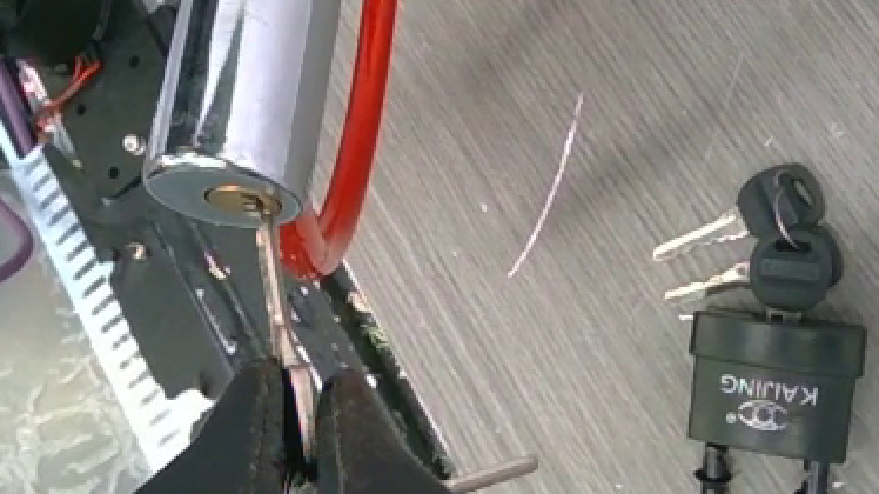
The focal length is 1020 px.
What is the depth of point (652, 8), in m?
0.40
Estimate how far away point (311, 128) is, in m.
0.15
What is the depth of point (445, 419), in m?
0.44
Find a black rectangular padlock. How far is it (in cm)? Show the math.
Location: (776, 368)
Endpoints: (766, 451), (780, 323)
Size in pixels = sqrt((780 - 766)^2 + (451 - 323)^2) = 129 px
Real size ≈ 4.5 cm
Depth = focal length * real size / size in pixels = 1020 * 4.5 / 129 = 35.6 cm
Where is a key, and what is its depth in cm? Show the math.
Location: (776, 203)
Endpoints: (663, 242), (818, 187)
Size in pixels = sqrt((818 - 663)^2 + (242 - 187)^2) = 164 px
Real size ≈ 5.8 cm
Depth = focal length * real size / size in pixels = 1020 * 5.8 / 164 = 36.1 cm
